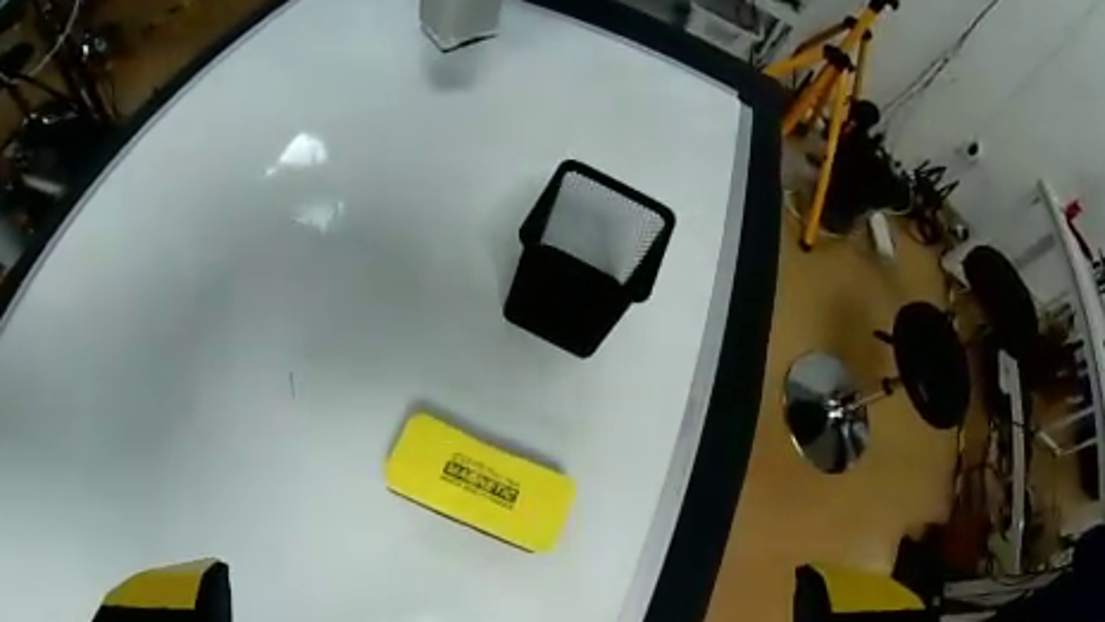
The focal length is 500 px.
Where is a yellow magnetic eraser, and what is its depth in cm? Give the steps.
Pixel: (477, 484)
Edges: (393, 446), (566, 521)
Span in pixels = sqrt((566 - 393)^2 + (521 - 446)^2) = 189 px
True span ≈ 11.0 cm
Distance = focal length * true span / span in pixels = 500 * 11.0 / 189 = 29.1 cm
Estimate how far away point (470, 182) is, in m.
0.399
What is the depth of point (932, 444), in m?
1.349
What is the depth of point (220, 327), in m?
0.319
